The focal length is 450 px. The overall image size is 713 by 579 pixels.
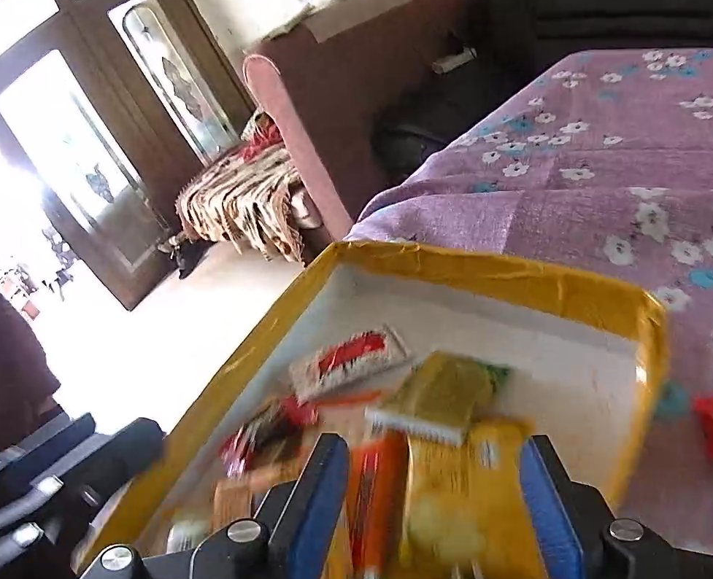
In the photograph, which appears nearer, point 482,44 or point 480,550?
point 480,550

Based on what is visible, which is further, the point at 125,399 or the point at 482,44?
the point at 125,399

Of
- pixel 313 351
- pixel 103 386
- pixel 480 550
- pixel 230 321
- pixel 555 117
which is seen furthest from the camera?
pixel 103 386

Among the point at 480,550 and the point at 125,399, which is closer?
the point at 480,550

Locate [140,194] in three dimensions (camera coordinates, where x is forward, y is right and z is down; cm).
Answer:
(277.0, -148.5, -66.0)

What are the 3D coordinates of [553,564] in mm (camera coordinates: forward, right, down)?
(70, 37, 54)

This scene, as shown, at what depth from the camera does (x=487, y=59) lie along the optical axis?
1387mm

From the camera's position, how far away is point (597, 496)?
3.01 inches

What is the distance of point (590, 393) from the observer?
0.615 ft

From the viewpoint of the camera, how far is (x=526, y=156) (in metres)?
0.355

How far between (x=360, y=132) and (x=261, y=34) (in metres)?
1.877

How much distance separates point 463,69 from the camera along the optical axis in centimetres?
137.0

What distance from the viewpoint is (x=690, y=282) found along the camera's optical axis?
0.202 metres

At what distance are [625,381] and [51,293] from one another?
4.612 metres

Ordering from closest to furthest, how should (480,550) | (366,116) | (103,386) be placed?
(480,550), (366,116), (103,386)

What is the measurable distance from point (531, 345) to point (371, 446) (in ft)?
0.325

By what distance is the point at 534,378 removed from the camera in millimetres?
209

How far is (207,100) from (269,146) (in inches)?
43.44

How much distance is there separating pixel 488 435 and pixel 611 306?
8.5 cm

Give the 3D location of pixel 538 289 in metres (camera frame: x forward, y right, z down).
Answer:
(0.218, 0.093, -0.001)

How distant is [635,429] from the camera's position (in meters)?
0.131

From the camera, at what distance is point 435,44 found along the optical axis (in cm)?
139.2

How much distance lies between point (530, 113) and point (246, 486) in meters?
0.426
